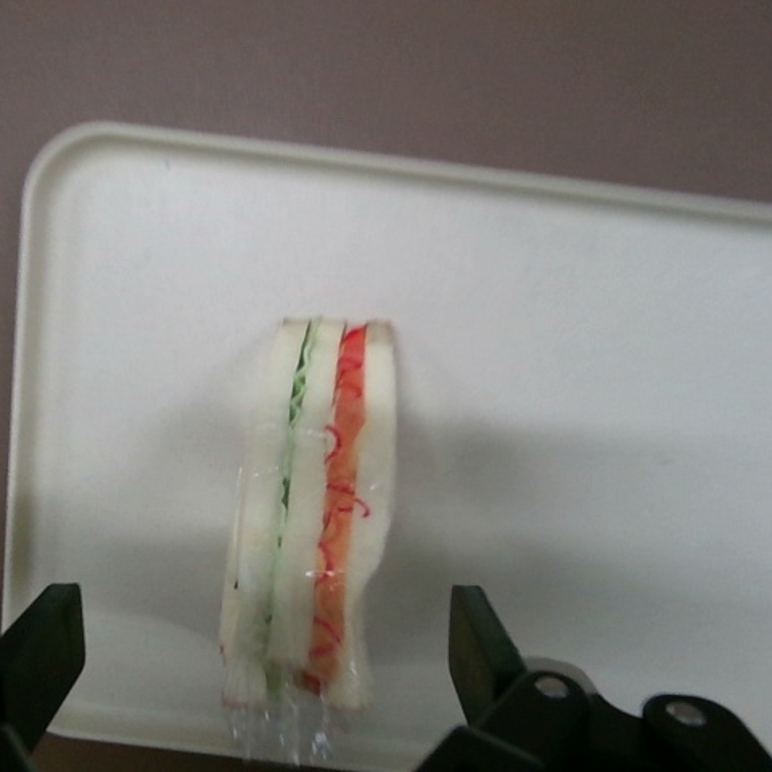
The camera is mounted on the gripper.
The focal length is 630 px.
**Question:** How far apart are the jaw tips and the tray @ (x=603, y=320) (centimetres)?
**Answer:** 18.5 cm

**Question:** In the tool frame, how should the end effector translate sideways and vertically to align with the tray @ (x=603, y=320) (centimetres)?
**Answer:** 13.3 cm right and 6.6 cm up

